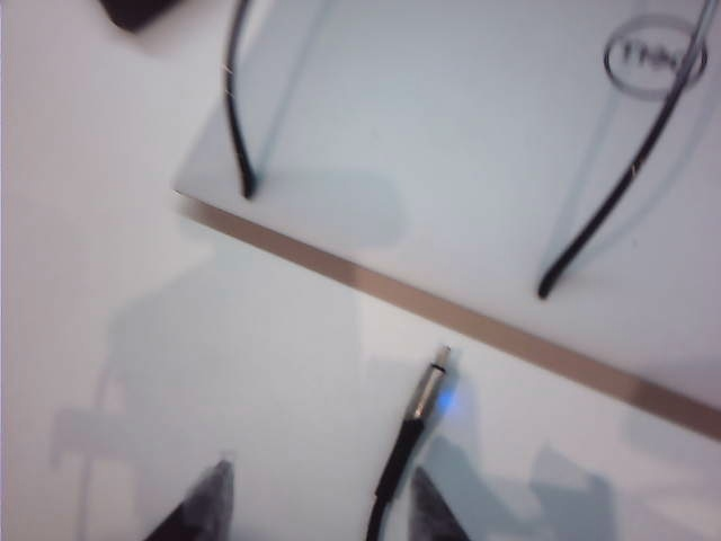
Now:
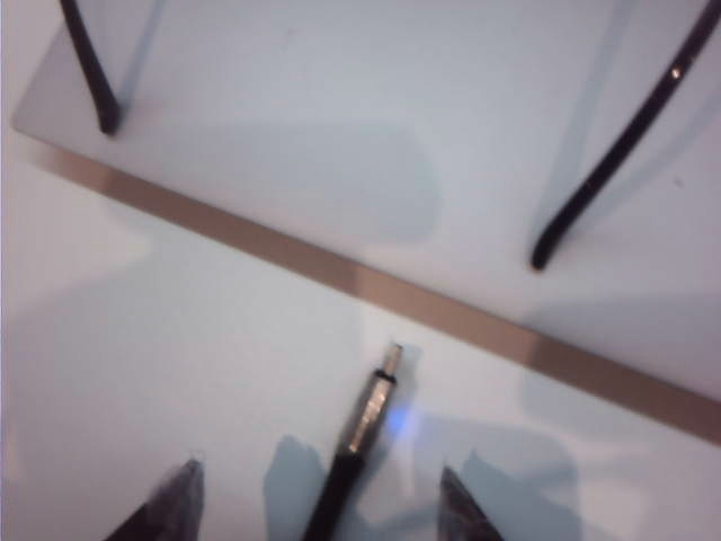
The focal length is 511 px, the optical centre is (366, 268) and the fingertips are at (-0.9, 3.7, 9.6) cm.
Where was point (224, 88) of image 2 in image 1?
[329, 169]
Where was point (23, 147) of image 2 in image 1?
[174, 200]
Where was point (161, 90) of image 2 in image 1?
[285, 169]
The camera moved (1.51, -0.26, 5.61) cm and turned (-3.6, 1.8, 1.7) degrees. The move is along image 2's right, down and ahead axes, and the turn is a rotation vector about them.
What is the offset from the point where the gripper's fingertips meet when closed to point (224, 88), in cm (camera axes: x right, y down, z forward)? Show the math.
Match in image 1: (329, 169)
Lens distortion: small
Corrected for the turn = (329, 169) rotated by (3.6, -1.8, -1.7) degrees = (309, 136)
Disparity in x = 309 - 224 = 85 px
Pixels from centre = 309 - 366 = -57 px
Depth = (focal length * move right - pixels from centre * move ahead) / disparity = (511 * 1.51 - (-57) * 5.61) / 85 = (771.61 - (-319.77)) / 85 = 1091.38 / 85 = 12.8 cm
Right of the camera = (x - centre x) * depth / focal length = (224 - 366) * 12.8 / 511 = -3.6 cm
Down from the camera = (y - centre y) * depth / focal length = (88 - 268) * 12.8 / 511 = -4.5 cm
Offset = (right, down, depth) - fingertips = (-3.6, -4.5, 12.8) - (-0.9, 3.7, 9.6) = (-2.7, -8.2, 3.2) cm
Would closing now pinch that exact spot? no
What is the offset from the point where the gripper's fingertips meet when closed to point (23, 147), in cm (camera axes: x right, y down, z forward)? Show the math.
Match in image 1: (174, 200)
Lens distortion: small
Corrected for the turn = (174, 200) rotated by (3.6, -1.8, -1.7) degrees = (151, 172)
Disparity in x = 151 - 23 = 128 px
Pixels from centre = 151 - 366 = -215 px
Depth = (focal length * move right - pixels from centre * move ahead) / disparity = (511 * 1.51 - (-215) * 5.61) / 128 = (771.61 - (-1206.15)) / 128 = 1977.76 / 128 = 15.5 cm
Right of the camera = (x - centre x) * depth / focal length = (23 - 366) * 15.5 / 511 = -10.4 cm
Down from the camera = (y - centre y) * depth / focal length = (147 - 268) * 15.5 / 511 = -3.7 cm
Offset = (right, down, depth) - fingertips = (-10.4, -3.7, 15.5) - (-0.9, 3.7, 9.6) = (-9.5, -7.4, 5.9) cm
Would closing now pinch that exact spot? no
